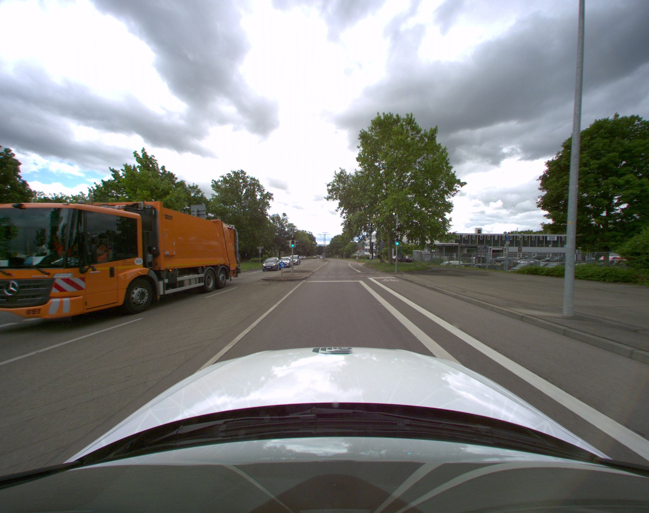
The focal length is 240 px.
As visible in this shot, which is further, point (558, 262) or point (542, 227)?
point (542, 227)

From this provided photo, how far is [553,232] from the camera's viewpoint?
17989 millimetres

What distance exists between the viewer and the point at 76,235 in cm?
703

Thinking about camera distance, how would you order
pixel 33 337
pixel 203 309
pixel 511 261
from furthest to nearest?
pixel 511 261, pixel 203 309, pixel 33 337

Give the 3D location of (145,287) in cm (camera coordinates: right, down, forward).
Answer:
(-538, 94, 711)

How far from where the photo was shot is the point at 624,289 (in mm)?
9673

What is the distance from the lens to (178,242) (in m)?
8.74

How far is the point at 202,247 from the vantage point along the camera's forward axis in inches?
408

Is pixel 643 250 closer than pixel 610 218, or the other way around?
pixel 643 250

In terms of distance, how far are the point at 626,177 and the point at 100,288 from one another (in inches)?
921

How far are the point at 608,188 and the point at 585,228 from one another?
3.41 m

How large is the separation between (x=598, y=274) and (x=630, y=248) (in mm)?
1763

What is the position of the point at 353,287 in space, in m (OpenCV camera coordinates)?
(1.18, 1.53, 11.76)

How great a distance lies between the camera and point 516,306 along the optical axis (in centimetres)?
635

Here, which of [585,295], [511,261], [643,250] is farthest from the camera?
[511,261]

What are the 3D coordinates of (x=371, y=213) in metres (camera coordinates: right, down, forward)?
(4.21, -4.04, 23.96)

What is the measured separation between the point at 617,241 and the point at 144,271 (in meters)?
24.3

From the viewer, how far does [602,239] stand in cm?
1545

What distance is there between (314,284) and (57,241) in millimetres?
9293

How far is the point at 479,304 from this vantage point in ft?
23.6

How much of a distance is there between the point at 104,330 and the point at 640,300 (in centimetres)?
1407

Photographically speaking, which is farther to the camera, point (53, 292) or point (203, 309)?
point (203, 309)

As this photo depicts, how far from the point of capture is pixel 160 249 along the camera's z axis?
7712mm
